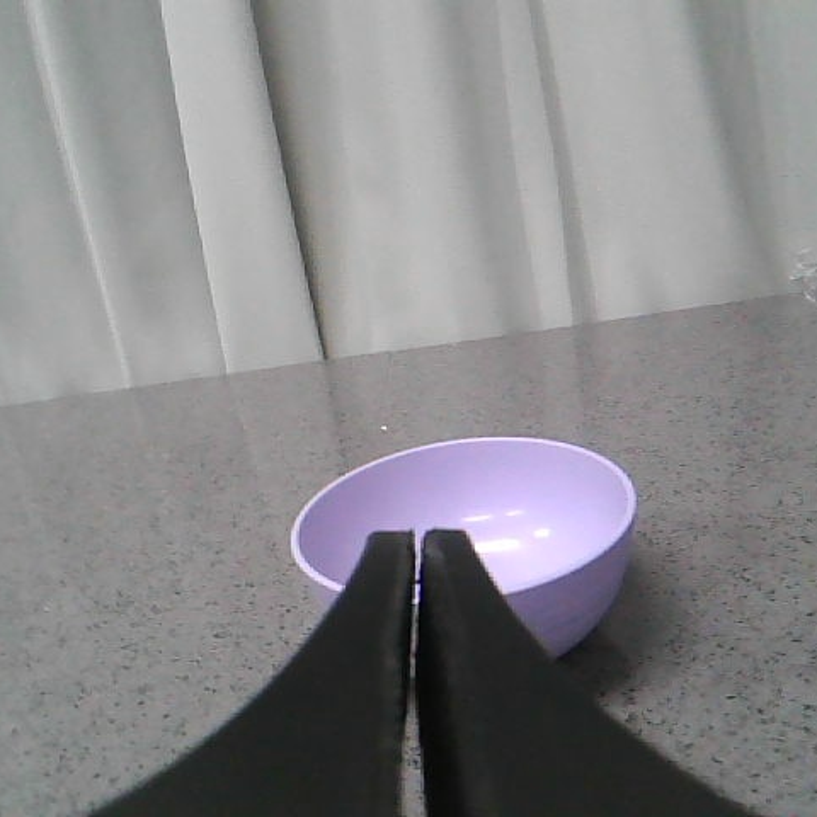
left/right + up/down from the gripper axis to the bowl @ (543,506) 5.7 cm to the right, then 11.4 cm down.
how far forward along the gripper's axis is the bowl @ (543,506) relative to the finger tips 22.5 cm.
